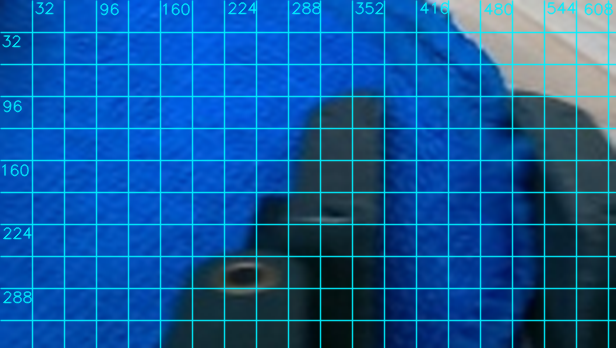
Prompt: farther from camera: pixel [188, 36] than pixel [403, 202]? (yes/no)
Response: Yes

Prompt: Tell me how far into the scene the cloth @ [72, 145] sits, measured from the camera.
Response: The cloth @ [72, 145] sits about 10.5cm away.

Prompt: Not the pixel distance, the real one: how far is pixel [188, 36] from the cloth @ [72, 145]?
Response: I'd say 2.2cm.

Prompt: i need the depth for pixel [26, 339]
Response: About 9.7cm.

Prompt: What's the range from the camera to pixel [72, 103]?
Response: The depth is 10.9cm.

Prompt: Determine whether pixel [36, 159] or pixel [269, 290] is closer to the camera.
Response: Going with pixel [269, 290].

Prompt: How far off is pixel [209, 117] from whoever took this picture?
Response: The camera is 10.3cm from pixel [209, 117].

